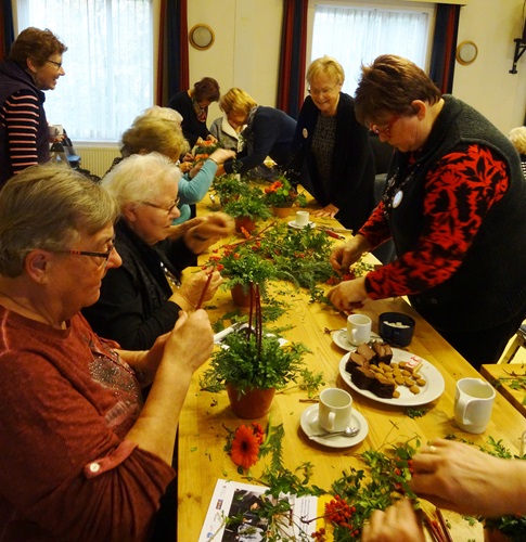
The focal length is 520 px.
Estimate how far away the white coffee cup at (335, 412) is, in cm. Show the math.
Endpoints: (335, 387), (335, 432)
True span ≈ 10.5 cm
Span in pixels = 432 − 387 = 45 px
Distance from the camera = focal length × true span / span in pixels = 520 × 10.5 / 45 = 121.3 cm
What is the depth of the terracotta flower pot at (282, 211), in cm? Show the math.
Endpoints: (272, 209), (291, 208)
True span ≈ 11.2 cm
Span in pixels = √((291 − 272)² + (209 − 208)²) = 19 px
Distance from the camera = focal length × true span / span in pixels = 520 × 11.2 / 19 = 306.5 cm
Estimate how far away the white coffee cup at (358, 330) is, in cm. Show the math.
Endpoints: (358, 313), (358, 346)
True span ≈ 10.3 cm
Span in pixels = 346 − 313 = 33 px
Distance from the camera = focal length × true span / span in pixels = 520 × 10.3 / 33 = 162.3 cm
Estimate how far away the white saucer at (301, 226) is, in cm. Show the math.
Endpoints: (287, 224), (315, 226)
True span ≈ 15.1 cm
Span in pixels = √((315 − 287)² + (226 − 224)²) = 28 px
Distance from the camera = focal length × true span / span in pixels = 520 × 15.1 / 28 = 280.4 cm
